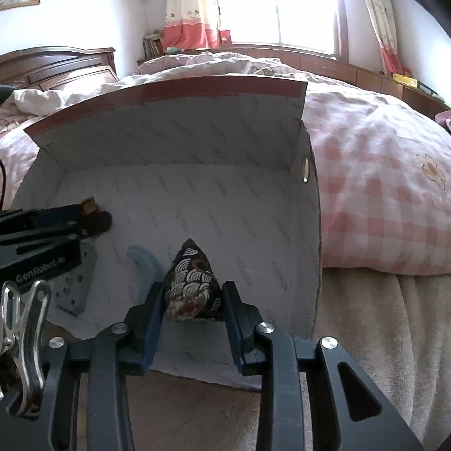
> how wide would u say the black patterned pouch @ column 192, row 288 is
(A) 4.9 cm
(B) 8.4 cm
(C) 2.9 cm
(C) 2.9 cm
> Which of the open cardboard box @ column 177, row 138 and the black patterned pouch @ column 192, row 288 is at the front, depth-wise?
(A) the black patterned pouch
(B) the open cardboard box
(A) the black patterned pouch
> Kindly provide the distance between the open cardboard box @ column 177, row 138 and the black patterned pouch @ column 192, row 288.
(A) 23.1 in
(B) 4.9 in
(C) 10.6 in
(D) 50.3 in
(B) 4.9 in
